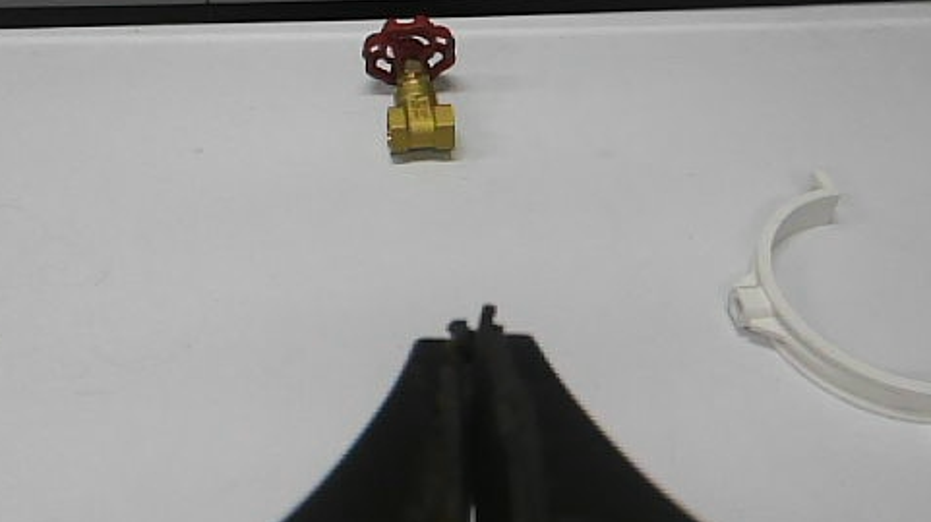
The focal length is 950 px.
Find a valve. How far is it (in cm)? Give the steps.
Pixel: (409, 51)
Edges: (408, 20), (408, 151)
Span in the image = 151 - 20 = 131 px
Real span ~ 7.3 cm
Distance from the camera = focal length * real span / span in the image = 950 * 7.3 / 131 = 52.9 cm
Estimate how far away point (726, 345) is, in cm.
42.0
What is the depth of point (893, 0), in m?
0.650
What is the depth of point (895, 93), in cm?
56.7
